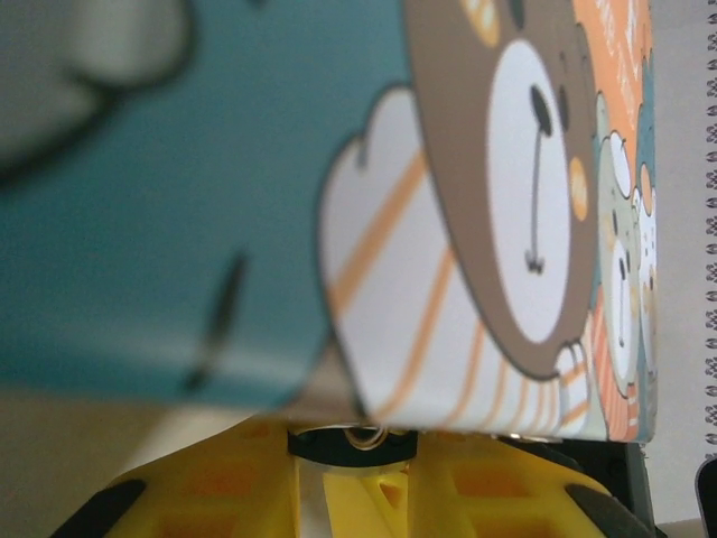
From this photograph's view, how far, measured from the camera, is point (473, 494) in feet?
0.20

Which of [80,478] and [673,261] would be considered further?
[673,261]

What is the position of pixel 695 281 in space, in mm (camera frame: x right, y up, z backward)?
(445, -12, -563)

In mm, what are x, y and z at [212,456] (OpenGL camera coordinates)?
(-23, -30, -71)

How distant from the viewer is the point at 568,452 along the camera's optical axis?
15.0cm

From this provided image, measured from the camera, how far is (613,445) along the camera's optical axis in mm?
142

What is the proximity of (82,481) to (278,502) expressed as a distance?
5.2 centimetres

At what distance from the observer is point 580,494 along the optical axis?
6.0cm

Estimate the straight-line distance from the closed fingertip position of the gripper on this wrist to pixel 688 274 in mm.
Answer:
646

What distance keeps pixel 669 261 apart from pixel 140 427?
0.68 metres

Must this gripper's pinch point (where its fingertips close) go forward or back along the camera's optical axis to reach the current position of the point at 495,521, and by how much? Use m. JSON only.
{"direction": "back", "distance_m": 0.036}

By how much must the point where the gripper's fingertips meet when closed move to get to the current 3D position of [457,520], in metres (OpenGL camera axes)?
(0.013, 0.003, 0.039)

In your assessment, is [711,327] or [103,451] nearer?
[103,451]

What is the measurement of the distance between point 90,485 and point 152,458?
0.01 metres

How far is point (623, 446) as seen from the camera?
0.14 meters

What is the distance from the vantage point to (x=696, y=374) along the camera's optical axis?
0.56 meters

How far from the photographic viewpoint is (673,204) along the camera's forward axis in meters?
0.58

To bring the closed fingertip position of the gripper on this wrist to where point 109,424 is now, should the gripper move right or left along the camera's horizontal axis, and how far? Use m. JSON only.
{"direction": "left", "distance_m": 0.050}

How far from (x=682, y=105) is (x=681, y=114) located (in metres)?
0.01

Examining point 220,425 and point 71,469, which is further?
point 220,425

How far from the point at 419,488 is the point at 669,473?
67.9 cm

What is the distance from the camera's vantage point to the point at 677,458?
56.3 centimetres

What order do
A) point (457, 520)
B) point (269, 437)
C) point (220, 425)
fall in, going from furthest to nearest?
point (220, 425) > point (269, 437) > point (457, 520)

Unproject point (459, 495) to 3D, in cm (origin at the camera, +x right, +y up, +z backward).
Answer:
(1.5, -3.1, -6.1)

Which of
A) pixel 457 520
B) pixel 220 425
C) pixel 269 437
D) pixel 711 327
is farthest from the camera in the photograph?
pixel 711 327

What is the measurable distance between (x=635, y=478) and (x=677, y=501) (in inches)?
23.15

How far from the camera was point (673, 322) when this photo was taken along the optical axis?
0.57m
